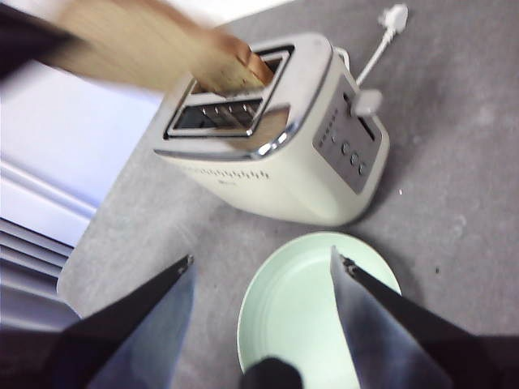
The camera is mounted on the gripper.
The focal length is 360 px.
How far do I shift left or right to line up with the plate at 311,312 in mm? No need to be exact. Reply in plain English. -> It comes to 52 mm to the right.
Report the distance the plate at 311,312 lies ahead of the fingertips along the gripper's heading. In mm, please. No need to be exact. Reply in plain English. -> That'd be 218 mm.
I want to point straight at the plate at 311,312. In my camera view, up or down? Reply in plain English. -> Should be down.
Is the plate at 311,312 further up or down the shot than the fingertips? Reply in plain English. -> In the shot, the plate at 311,312 appears further down.
